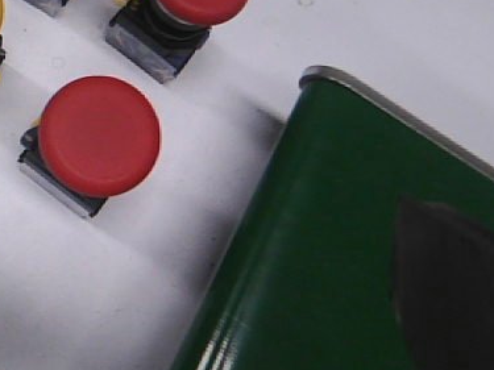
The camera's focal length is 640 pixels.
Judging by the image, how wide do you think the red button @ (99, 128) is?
Just about 3.7 cm.
